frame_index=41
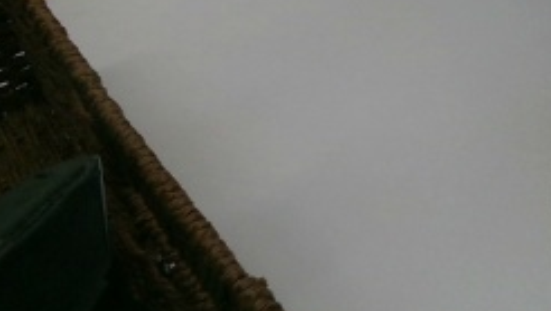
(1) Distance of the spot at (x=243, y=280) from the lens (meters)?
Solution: Approximately 0.130m.
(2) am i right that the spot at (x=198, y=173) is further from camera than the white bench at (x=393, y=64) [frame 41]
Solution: No.
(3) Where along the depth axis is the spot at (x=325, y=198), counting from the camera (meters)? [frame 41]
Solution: Approximately 0.271m.
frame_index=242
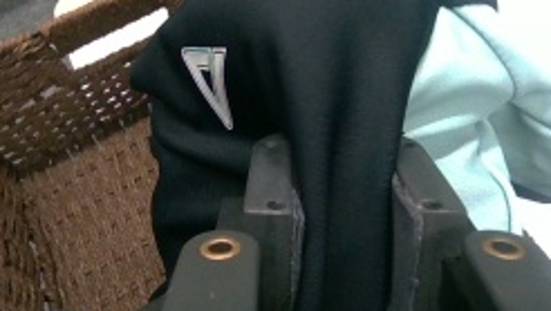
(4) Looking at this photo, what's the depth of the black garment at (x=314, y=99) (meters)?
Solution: Approximately 0.092m.
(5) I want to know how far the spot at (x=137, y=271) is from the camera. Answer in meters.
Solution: Approximately 0.346m.
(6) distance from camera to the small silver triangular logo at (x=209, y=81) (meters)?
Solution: Approximately 0.118m.
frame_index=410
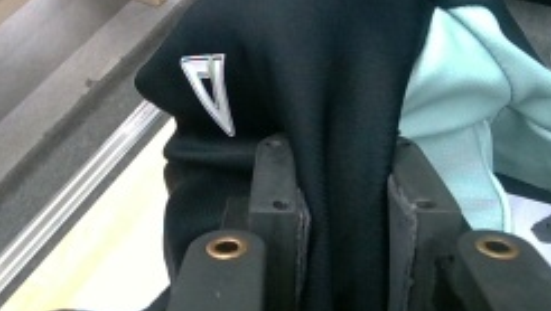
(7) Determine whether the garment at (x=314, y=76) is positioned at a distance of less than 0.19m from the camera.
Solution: Yes.
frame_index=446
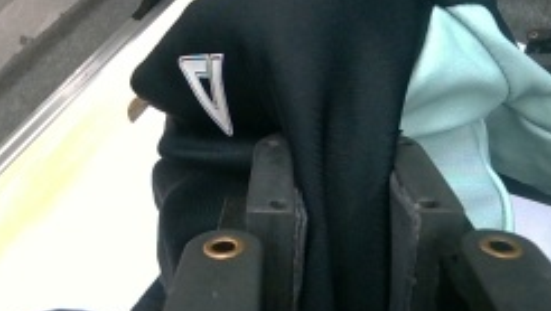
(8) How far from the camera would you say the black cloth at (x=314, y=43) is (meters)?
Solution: Approximately 0.098m.
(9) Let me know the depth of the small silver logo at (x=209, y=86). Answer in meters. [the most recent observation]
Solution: Approximately 0.124m.
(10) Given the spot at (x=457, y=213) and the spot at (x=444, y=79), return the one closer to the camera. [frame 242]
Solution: The spot at (x=457, y=213).
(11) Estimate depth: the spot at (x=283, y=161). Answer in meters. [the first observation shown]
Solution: Approximately 0.286m.
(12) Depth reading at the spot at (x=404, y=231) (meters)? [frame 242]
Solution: Approximately 0.084m.
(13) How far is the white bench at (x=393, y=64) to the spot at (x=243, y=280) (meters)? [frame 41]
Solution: Approximately 0.249m.
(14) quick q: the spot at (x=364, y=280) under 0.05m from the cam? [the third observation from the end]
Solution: No.
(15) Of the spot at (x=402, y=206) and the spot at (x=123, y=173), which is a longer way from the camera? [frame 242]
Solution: The spot at (x=123, y=173).
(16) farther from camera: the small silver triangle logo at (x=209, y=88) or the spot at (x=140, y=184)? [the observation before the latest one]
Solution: The spot at (x=140, y=184).
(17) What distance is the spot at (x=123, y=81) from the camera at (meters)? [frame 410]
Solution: Approximately 1.594m.
